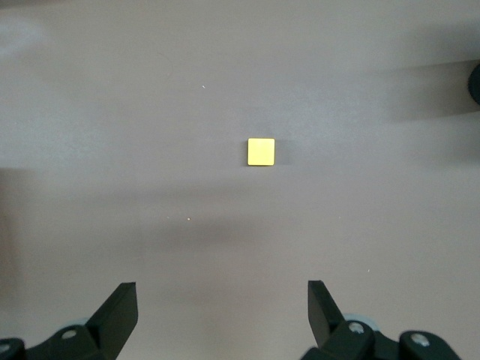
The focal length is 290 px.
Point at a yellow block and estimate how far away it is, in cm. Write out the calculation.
Position in the image: (260, 148)
Edge pixels: (261, 138), (261, 165)
Apparent size = 165 − 138 = 27 px
Physical size ≈ 5.0 cm
Distance = focal length × physical size / apparent size = 290 × 5.0 / 27 = 53.7 cm
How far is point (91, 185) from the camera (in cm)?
62.3
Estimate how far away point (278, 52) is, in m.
0.569
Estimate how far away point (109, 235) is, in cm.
63.2
